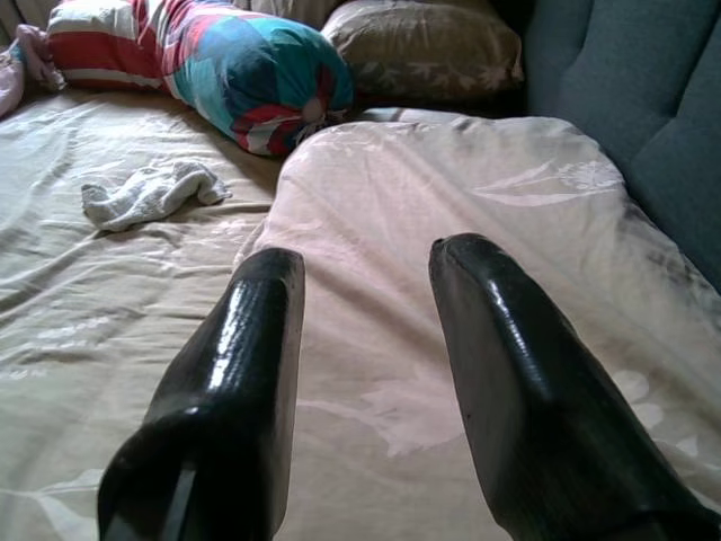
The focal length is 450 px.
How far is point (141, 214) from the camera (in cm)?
60.7
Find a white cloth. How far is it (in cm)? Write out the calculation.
Location: (153, 193)
Edges: (85, 213), (216, 174)
Apparent size = √((216 − 85)² + (213 − 174)²) = 137 px
Real size ≈ 18.0 cm
Distance = focal length × real size ÷ apparent size = 450 × 18.0 ÷ 137 = 59.1 cm
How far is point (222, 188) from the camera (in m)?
0.67
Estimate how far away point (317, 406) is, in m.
0.23
